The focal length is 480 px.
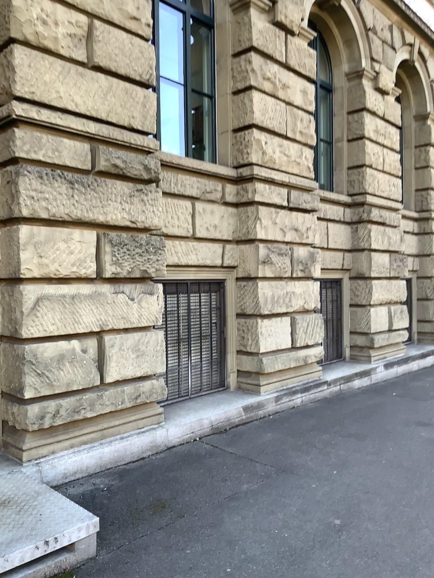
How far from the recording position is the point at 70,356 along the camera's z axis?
4309 mm

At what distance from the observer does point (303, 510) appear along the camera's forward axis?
352 centimetres

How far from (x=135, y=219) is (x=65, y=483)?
2.52 metres

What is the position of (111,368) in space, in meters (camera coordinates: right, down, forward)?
(-1.02, 0.82, 4.62)

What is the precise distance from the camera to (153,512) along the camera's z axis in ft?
11.5

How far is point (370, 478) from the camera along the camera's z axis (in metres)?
4.05

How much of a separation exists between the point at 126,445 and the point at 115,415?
30 centimetres

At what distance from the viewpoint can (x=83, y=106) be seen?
4492 millimetres

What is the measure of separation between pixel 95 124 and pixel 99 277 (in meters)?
1.47

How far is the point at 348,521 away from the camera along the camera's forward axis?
3.36m

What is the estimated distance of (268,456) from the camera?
4559 millimetres

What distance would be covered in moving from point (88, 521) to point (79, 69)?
381 centimetres

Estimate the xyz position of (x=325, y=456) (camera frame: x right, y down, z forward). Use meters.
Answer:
(1.04, 1.65, 4.54)

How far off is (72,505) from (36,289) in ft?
5.95

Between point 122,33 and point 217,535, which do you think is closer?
point 217,535

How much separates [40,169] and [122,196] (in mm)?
849

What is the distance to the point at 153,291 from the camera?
4988 millimetres

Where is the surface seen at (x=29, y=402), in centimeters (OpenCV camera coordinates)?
(-158, 101, 404)

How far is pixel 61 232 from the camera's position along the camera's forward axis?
4.24 metres
